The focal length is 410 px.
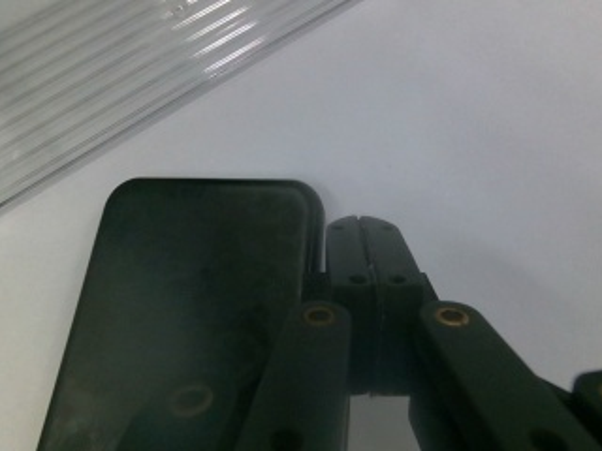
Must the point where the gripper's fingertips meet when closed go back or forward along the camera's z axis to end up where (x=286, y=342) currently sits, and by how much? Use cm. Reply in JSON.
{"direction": "back", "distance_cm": 4.8}

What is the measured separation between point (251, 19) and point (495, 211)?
5.05 inches

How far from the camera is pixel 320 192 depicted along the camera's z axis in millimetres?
143

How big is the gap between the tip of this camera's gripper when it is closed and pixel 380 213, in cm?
3.0

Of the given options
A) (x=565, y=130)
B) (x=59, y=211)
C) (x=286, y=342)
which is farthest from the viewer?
(x=59, y=211)

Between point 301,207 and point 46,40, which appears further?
point 46,40

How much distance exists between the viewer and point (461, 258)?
0.13 meters

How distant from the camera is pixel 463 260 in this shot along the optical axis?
0.417 ft

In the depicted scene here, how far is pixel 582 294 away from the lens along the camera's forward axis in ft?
0.39

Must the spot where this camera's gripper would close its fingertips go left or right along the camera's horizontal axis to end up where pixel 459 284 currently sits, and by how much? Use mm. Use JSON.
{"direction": "right", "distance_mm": 35}

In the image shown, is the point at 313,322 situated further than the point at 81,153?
No

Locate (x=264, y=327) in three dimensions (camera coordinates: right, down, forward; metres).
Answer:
(-0.010, 0.029, 0.115)

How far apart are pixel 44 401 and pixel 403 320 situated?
0.401ft

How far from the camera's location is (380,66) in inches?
6.21

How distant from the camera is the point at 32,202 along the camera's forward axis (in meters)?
0.16

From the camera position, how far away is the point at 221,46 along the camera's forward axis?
0.17 metres

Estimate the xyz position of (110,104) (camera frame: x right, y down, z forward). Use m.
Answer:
(-0.078, -0.050, 0.172)

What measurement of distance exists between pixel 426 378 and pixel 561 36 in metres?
0.15

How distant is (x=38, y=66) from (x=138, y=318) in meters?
0.13

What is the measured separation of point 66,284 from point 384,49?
0.15 meters

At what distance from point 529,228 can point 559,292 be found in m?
0.02

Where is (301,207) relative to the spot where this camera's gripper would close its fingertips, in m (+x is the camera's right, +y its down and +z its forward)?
(-0.014, -0.012, 0.019)

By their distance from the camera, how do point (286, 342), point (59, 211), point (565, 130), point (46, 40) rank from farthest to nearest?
1. point (46, 40)
2. point (59, 211)
3. point (565, 130)
4. point (286, 342)

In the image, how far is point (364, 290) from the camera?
0.07 metres

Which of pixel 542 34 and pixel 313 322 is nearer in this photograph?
pixel 313 322

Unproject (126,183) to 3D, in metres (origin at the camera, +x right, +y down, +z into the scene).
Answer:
(-0.061, -0.015, 0.146)

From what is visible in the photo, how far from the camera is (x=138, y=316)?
0.13 metres
